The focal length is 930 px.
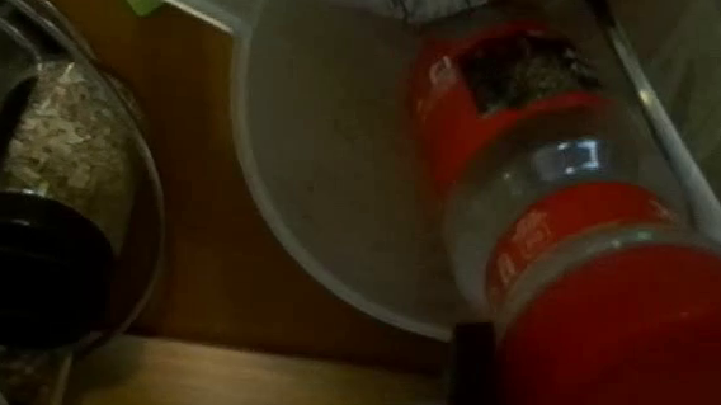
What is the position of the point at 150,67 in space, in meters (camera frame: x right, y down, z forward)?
(-0.071, -0.046, 0.335)

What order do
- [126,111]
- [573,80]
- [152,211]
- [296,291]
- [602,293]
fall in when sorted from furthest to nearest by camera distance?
[296,291]
[152,211]
[126,111]
[573,80]
[602,293]

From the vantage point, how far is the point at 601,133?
0.18 m

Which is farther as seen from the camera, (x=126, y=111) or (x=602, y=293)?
(x=126, y=111)

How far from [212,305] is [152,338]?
34 millimetres

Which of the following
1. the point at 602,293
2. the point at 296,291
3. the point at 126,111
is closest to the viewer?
the point at 602,293

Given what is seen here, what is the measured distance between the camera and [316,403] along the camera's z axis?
16.46 inches

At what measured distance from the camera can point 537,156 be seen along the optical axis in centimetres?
18.3

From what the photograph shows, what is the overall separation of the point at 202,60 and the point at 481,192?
171 millimetres

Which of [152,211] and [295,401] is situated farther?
[295,401]

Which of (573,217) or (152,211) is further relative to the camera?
(152,211)

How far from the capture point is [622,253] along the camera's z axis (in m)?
0.15

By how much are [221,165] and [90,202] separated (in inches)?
3.61

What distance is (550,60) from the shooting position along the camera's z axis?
7.83 inches

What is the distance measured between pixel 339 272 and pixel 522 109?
0.218 ft

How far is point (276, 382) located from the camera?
419 millimetres

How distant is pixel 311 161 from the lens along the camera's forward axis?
22.7 centimetres

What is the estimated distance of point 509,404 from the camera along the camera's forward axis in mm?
153

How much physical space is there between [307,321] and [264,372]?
32mm

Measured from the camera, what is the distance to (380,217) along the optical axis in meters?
0.24

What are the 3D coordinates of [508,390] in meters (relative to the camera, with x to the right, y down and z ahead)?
(0.025, 0.032, 0.154)

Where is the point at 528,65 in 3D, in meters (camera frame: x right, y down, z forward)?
(0.036, -0.030, 0.200)
